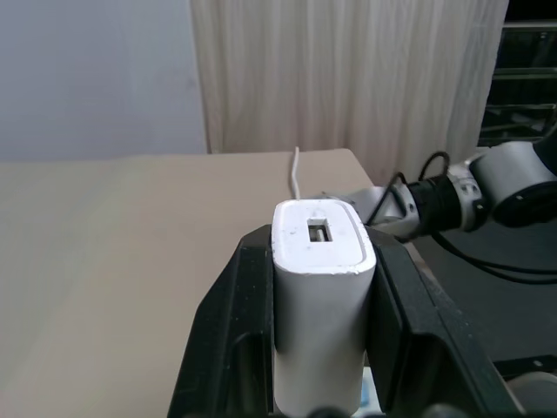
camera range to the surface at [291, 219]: 8.5 cm.
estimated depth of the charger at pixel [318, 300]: 7.0 cm.
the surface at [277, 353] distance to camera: 8.0 cm.
